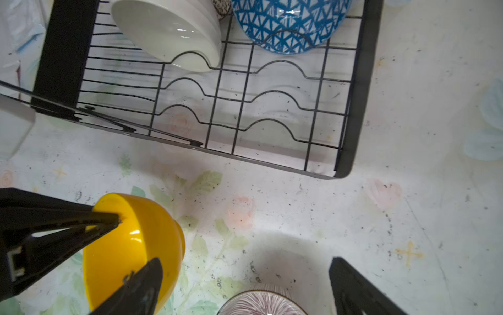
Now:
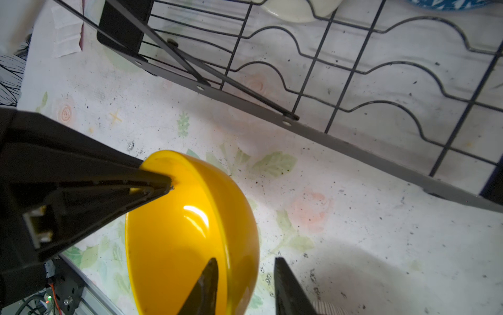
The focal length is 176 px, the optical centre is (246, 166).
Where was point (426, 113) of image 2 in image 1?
[298, 121]
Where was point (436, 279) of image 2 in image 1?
[335, 240]
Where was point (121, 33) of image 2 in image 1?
[55, 99]
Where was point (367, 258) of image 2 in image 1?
[288, 239]
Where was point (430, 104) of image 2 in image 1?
[299, 115]
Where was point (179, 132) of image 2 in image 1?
[122, 173]
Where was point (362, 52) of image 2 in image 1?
[246, 88]
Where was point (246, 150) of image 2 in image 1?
[182, 175]
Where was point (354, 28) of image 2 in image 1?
[241, 71]
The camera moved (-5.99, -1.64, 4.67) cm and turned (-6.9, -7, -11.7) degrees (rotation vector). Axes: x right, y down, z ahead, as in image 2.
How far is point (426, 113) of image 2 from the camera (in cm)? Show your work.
Same point in image 1: (298, 121)
Lens distortion: small
Without the rotation = (298, 121) rotated by (6.9, 7, 11.7) degrees = (336, 110)
Parallax in x = 336 − 426 = -90 px
Pixels from centre = 336 − 246 = 90 px
Depth = (focal length × move right − pixels from centre × move ahead) ÷ parallax = (176 × (-5.99) − 90 × 4.67) ÷ (-90) = (-1054.24 − 420.3) ÷ (-90) = -1474.54 ÷ (-90) = 16.4 cm
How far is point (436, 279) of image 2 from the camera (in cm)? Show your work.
Same point in image 1: (335, 240)
Lens distortion: small, but non-square pixels can throw off triangulation
Depth ≈ 16.3 cm
